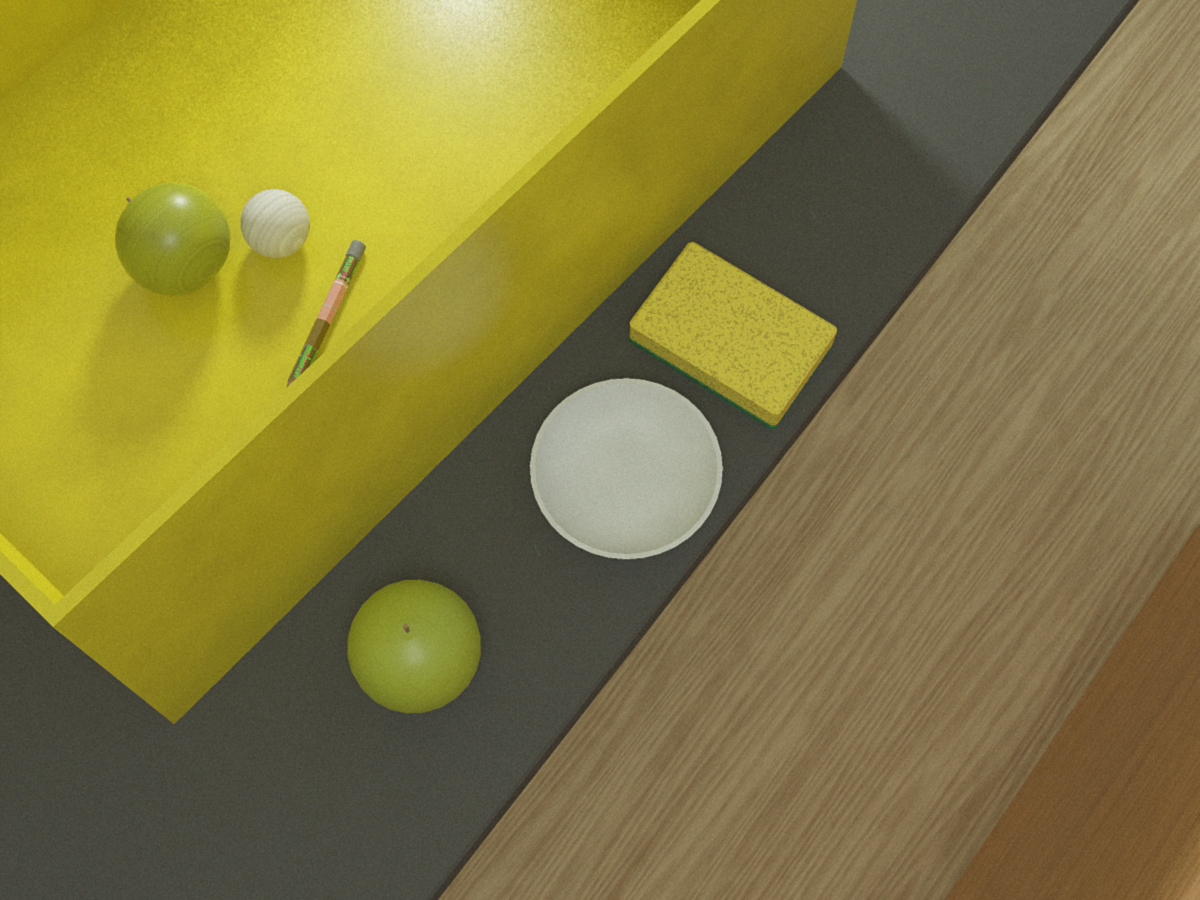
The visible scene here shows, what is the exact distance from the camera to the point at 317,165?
1065mm

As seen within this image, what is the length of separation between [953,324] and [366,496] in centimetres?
108.4

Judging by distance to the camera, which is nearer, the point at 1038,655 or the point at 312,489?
the point at 312,489

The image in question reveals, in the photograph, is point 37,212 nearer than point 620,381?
No

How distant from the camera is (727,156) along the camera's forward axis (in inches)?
40.65

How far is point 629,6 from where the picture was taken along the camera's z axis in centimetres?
110.8

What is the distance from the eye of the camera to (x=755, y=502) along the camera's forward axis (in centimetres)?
178.7

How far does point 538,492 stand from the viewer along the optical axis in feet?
3.157

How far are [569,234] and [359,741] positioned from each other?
0.312 m

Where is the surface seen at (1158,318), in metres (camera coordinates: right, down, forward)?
(0.637, -0.150, 1.864)

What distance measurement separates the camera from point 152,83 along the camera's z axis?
108.8 centimetres

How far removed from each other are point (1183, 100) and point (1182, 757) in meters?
1.186

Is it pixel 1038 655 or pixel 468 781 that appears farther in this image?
pixel 1038 655

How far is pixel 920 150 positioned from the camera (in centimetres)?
107.1

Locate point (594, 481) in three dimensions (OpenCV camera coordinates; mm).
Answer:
(-3, 19, 986)

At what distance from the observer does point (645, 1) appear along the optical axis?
111.0cm

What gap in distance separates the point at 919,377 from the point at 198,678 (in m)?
1.109
